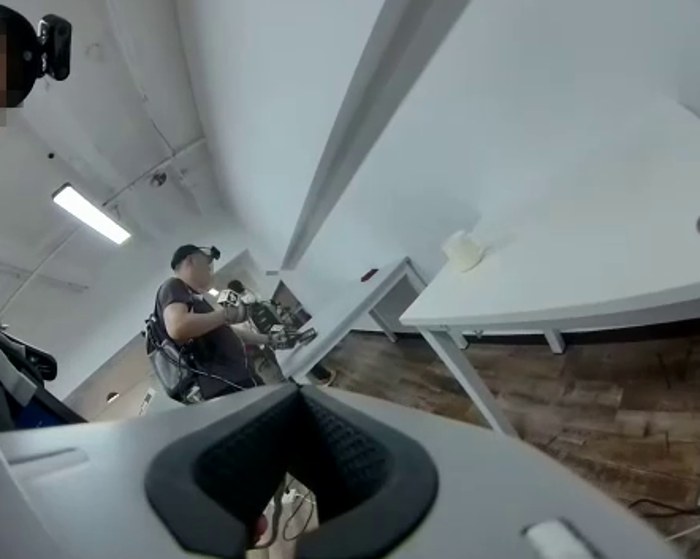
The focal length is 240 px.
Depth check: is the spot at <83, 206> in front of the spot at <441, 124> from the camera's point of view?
no
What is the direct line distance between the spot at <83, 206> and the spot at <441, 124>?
~2.66 m
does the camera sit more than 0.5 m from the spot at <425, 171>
yes
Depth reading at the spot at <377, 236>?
~1.55 m
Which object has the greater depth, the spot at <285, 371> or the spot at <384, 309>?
the spot at <384, 309>
